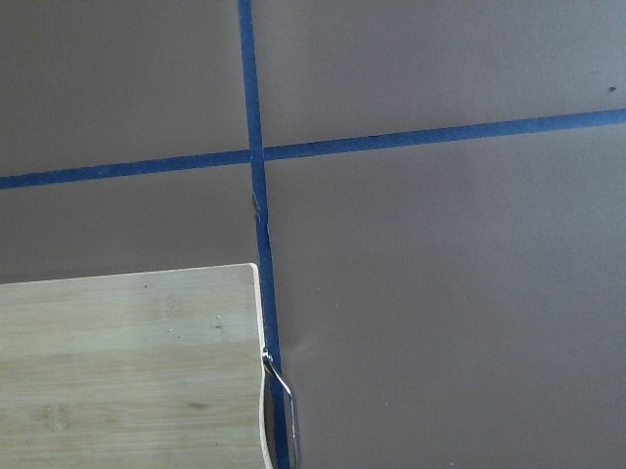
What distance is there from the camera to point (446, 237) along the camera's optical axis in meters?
0.332

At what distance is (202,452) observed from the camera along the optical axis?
1.075 feet

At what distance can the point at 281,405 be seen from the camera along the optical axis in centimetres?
33.6

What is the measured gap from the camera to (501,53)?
333 millimetres

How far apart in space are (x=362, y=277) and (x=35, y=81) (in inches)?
11.81

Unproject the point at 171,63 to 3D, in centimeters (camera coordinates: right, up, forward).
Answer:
(-11.0, 13.2, 35.0)

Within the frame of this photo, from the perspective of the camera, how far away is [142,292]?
33.4 centimetres

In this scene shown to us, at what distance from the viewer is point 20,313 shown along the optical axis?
0.340 metres

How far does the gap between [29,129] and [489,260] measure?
36.8cm

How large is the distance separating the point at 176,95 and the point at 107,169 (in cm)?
7.9

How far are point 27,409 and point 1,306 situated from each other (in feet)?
0.263

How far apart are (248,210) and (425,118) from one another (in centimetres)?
14.9

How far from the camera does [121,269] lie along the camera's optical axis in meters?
0.348

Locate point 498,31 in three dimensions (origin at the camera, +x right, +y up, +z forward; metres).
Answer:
(0.136, 0.149, 0.333)

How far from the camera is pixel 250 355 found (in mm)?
328

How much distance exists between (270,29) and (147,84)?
104 mm

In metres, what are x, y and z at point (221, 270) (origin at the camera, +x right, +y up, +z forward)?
(-0.068, -0.027, 0.332)

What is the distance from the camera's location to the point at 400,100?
1.105ft
